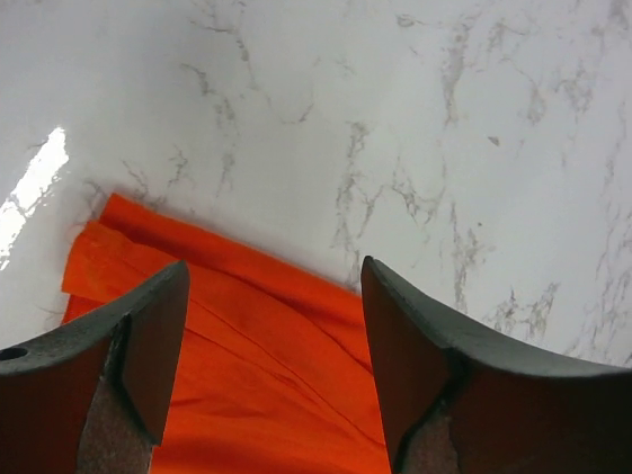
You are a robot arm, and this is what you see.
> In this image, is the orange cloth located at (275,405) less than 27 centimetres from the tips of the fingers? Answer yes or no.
yes
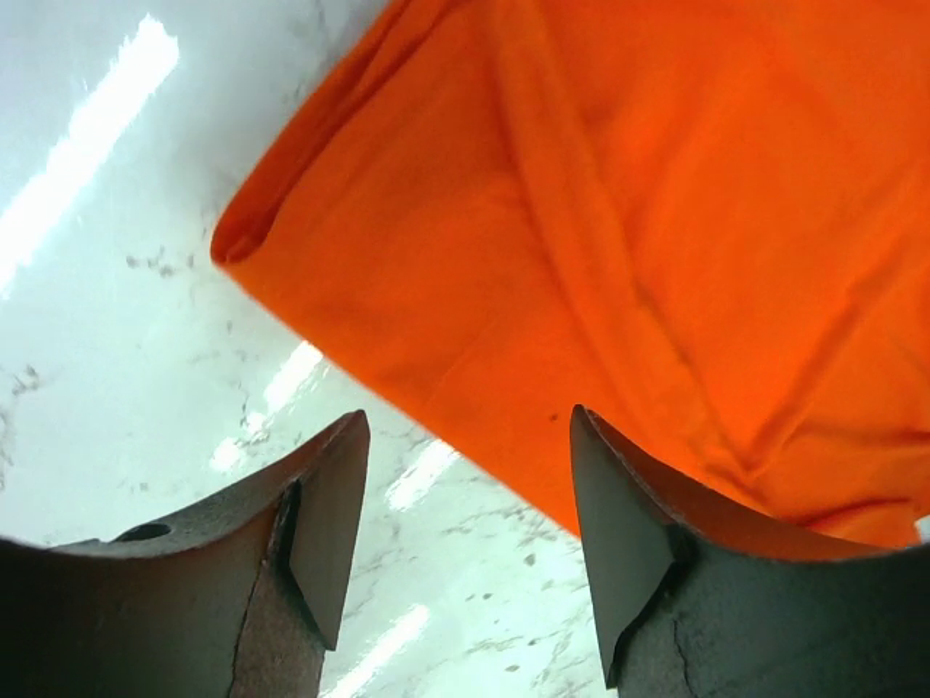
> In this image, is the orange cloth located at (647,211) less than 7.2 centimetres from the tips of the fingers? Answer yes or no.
no
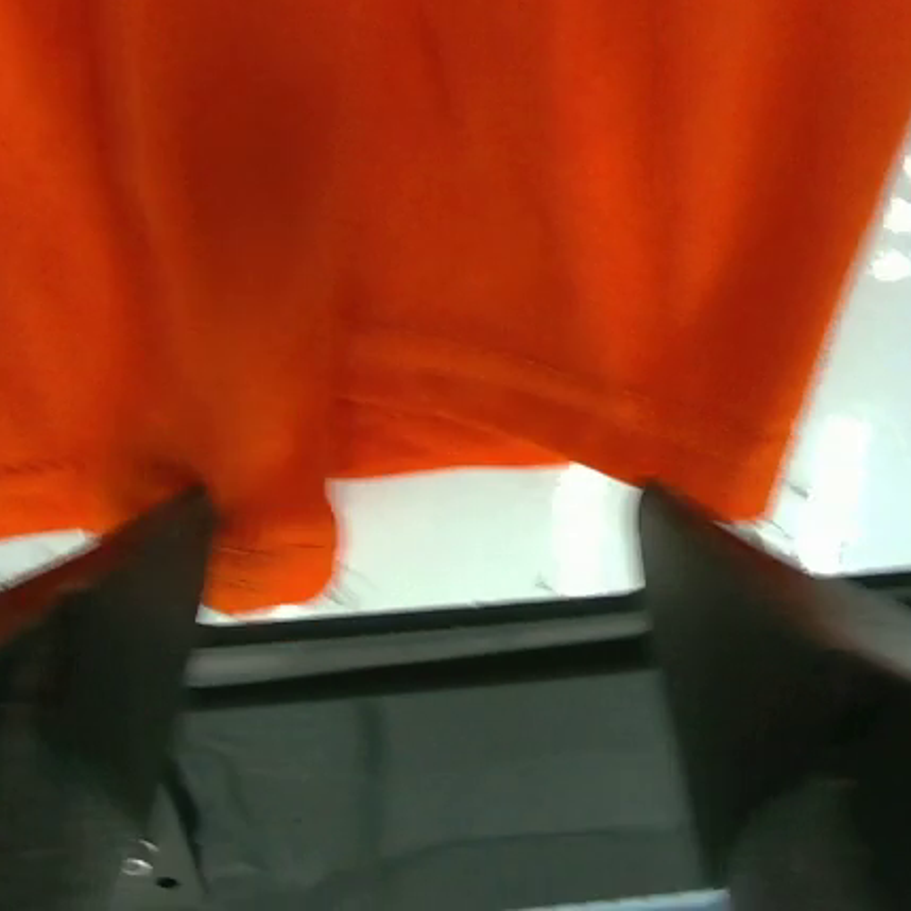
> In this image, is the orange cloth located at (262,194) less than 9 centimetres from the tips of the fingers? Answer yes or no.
yes
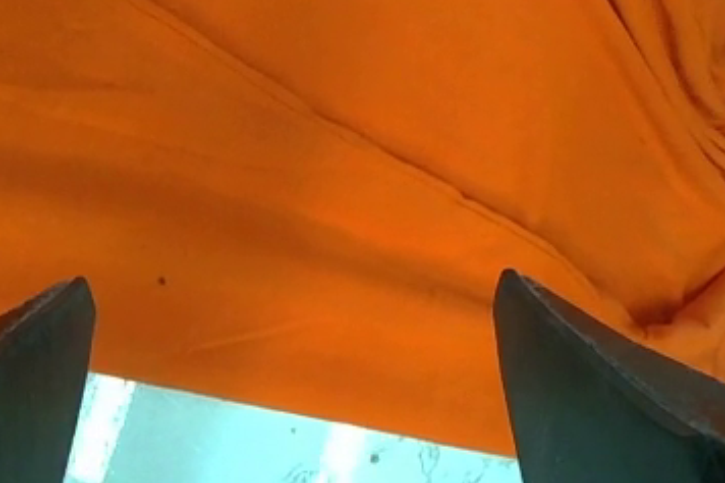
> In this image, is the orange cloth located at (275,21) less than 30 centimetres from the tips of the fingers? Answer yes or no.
yes
